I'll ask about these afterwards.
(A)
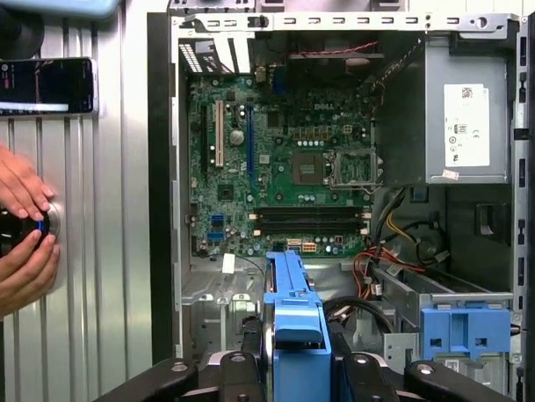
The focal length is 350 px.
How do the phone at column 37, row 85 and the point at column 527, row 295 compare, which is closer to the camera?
the point at column 527, row 295

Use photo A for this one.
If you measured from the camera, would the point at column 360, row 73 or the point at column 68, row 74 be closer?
the point at column 360, row 73

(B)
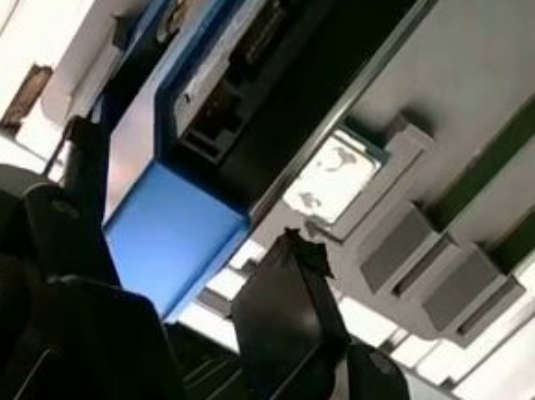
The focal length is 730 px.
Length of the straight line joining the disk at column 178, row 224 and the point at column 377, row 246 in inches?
7.6 inches

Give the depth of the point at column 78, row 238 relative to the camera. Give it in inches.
4.0 inches

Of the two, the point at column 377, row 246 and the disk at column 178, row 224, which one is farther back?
the point at column 377, row 246

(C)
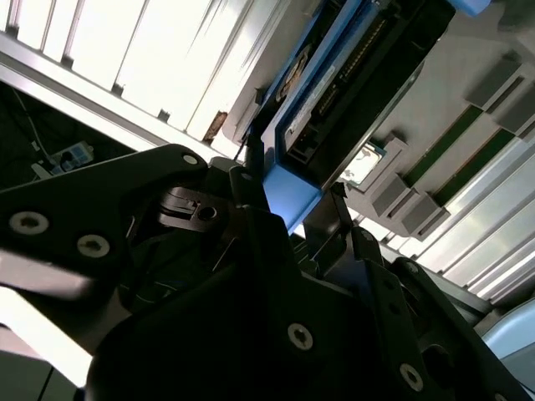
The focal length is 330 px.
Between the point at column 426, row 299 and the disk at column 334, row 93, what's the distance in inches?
3.0 inches

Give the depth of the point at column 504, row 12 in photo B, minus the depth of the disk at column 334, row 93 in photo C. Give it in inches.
6.5 inches

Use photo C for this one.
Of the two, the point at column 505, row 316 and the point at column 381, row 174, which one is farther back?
the point at column 505, row 316

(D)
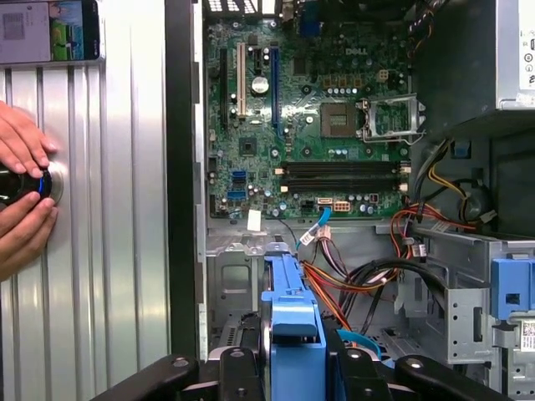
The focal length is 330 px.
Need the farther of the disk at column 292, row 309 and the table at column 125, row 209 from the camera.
the table

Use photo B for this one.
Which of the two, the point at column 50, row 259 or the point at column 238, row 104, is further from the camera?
the point at column 238, row 104

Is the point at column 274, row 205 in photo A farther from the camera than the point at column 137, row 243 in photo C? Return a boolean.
true

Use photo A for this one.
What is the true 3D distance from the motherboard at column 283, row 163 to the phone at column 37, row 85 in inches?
13.9 inches

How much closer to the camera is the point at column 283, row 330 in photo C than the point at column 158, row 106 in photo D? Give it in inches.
13.8 inches

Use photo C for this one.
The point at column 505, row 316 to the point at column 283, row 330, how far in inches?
15.2 inches

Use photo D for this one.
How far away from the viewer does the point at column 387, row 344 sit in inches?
15.3 inches

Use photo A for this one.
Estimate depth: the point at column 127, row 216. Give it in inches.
19.1 inches

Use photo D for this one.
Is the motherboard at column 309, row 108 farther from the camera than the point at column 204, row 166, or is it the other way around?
the motherboard at column 309, row 108

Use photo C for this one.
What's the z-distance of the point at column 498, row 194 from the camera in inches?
11.9 inches

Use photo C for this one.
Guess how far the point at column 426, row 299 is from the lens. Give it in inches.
4.2 inches

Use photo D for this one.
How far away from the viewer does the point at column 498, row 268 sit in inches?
9.9 inches

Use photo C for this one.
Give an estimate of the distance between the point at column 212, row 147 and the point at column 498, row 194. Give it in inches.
10.4 inches

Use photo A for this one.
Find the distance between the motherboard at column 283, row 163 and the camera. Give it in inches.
18.4 inches

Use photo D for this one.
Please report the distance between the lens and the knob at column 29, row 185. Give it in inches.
14.9 inches

